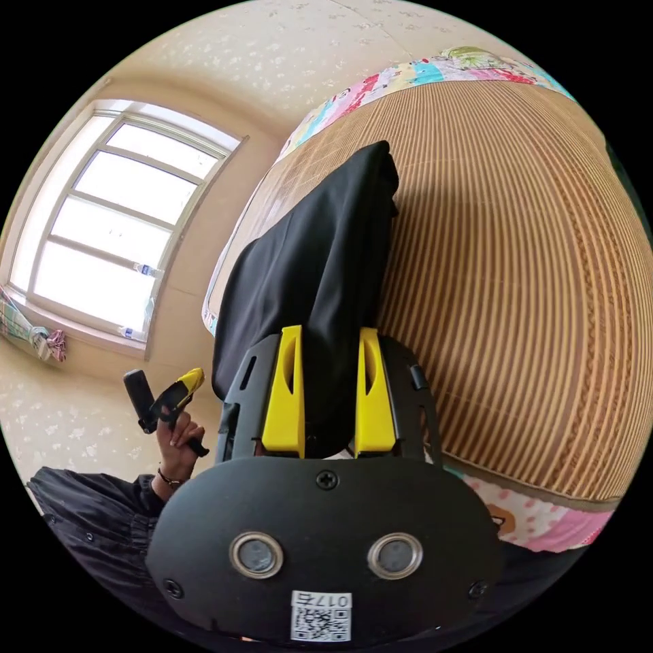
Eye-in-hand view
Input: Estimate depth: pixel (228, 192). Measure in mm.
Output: The depth is 1056 millimeters.
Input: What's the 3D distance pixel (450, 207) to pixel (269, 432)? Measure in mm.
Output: My estimate is 197 millimeters.
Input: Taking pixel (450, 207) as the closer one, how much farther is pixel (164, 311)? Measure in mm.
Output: It's 897 millimeters deeper.
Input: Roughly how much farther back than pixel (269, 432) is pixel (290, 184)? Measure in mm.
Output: Estimated 388 millimeters.
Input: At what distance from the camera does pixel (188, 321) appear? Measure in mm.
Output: Estimated at 1130 millimeters.
